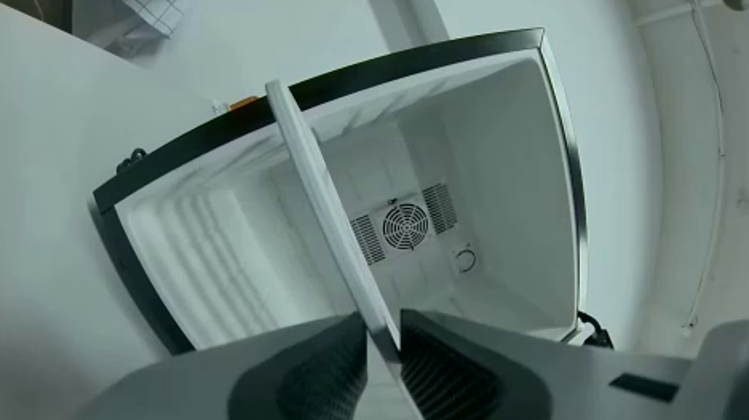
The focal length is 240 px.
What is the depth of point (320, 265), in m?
0.396
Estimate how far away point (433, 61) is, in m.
0.180
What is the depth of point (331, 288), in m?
0.405
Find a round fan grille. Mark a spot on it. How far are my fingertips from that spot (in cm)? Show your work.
Where the fingertips would meet: at (395, 303), depth ≈ 11.0 cm
Round fan grille: at (406, 225), depth ≈ 42.0 cm
Forward = object depth - fingertip depth = 42.0 - 11.0 = 31.0 cm
Right of the fingertips ≈ 4.0 cm
Down from the fingertips ≈ 0.5 cm
Straight-line distance = √(forward² + right² + down²) = √(31.0² + 4.0² + 0.5²) = 31.3 cm
